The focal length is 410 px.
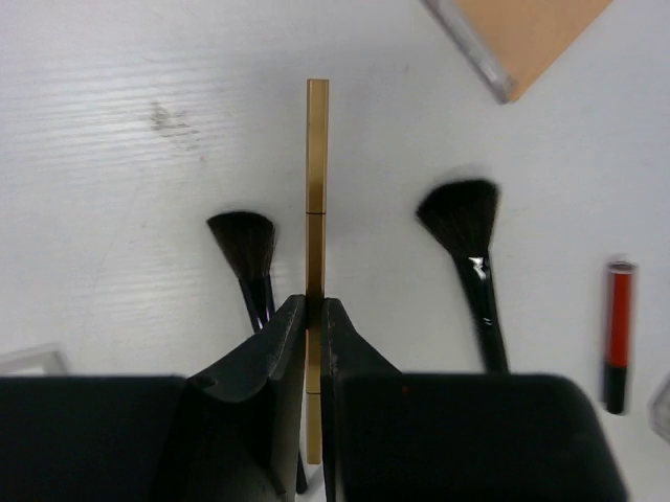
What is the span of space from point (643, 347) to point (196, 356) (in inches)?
11.49

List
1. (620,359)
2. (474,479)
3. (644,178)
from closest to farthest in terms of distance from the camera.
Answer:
(474,479) → (644,178) → (620,359)

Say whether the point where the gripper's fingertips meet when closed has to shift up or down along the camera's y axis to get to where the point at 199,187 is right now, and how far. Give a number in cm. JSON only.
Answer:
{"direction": "up", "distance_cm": 4.9}

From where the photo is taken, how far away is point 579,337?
26.3 centimetres

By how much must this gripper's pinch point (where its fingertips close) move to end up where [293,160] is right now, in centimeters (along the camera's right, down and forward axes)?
(-1.2, -6.3, 4.5)

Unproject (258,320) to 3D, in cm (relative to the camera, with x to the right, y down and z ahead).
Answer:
(-3.7, 3.2, 20.8)

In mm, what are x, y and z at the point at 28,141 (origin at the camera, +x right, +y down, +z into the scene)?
(-128, -49, 172)

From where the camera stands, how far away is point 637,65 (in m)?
0.212

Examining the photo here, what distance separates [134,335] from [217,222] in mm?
74

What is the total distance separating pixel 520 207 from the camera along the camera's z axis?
8.87 inches

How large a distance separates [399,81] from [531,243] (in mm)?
119

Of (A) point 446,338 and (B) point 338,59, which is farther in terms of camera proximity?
(A) point 446,338

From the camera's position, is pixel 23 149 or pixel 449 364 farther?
pixel 449 364

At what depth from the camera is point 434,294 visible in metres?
0.232

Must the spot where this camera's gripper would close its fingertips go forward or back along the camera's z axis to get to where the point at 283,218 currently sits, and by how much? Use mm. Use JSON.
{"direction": "forward", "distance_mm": 53}

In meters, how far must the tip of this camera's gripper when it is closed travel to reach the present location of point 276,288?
0.068

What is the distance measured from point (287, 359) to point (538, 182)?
18.9 cm

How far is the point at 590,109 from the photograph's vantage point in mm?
215

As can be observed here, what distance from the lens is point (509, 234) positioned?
229mm

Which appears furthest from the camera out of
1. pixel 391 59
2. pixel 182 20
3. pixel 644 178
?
pixel 644 178

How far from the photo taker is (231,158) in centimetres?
18.9

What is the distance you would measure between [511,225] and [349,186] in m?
0.096

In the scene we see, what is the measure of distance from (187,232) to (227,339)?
2.39 inches

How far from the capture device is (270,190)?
19.7cm

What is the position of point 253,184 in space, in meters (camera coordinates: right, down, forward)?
(-0.037, -0.035, 0.195)

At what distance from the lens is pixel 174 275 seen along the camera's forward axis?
20.1 cm
